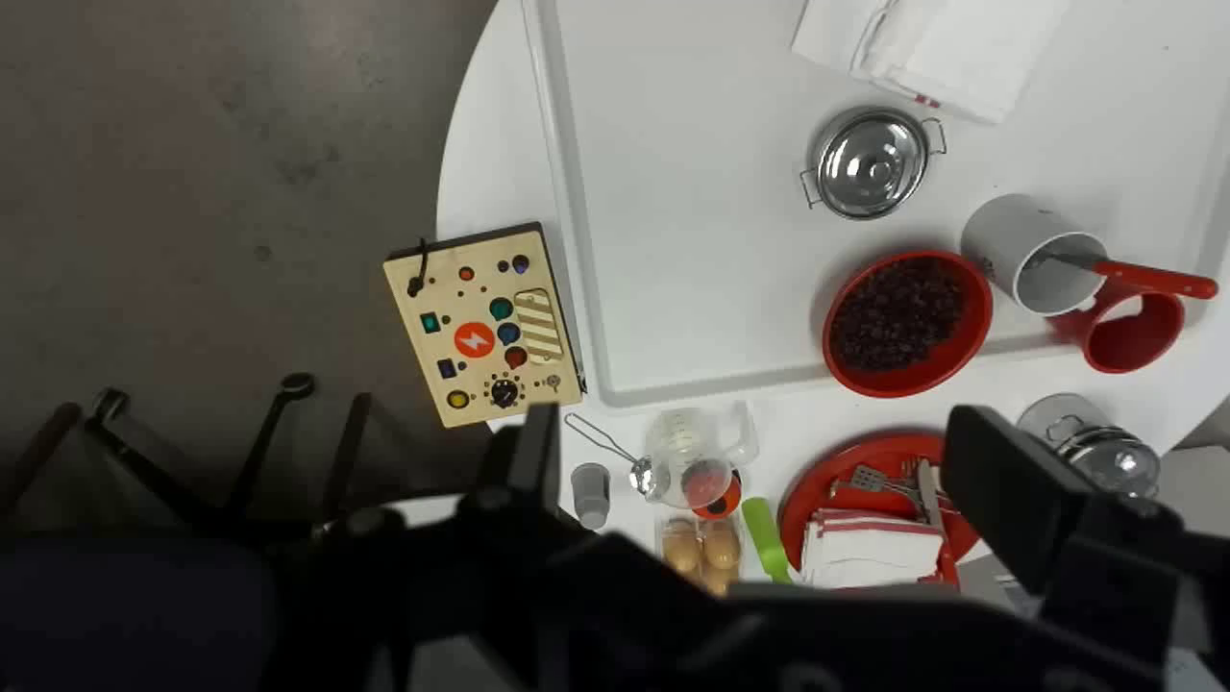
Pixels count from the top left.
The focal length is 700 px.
How wide does the shiny steel pot located at 870,165 measure? Round it.
Maybe 0.10 m.

closest to cam between the green bottle located at 764,534 and the red bowl located at 965,341?
That would be the red bowl.

I want to know how far the shiny steel pot located at 870,165 is from the camera. Round it.
0.62 m or so.

Seen from the camera, which is farther off, the red plate located at 815,483 or the folded cloth located at 981,53?
The red plate.

